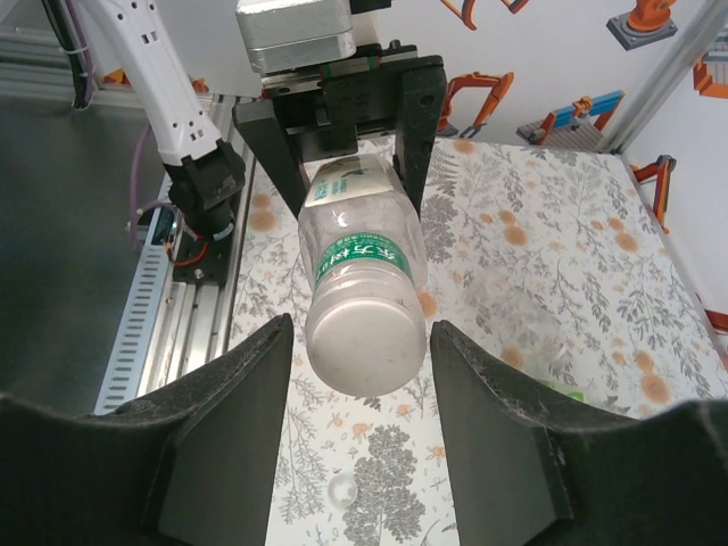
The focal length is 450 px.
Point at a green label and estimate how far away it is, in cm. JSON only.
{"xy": [357, 245], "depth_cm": 17.6}
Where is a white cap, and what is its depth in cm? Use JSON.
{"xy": [365, 324], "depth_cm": 14.1}
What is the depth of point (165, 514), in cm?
6.2
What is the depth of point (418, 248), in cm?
21.1
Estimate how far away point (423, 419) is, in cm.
54.1
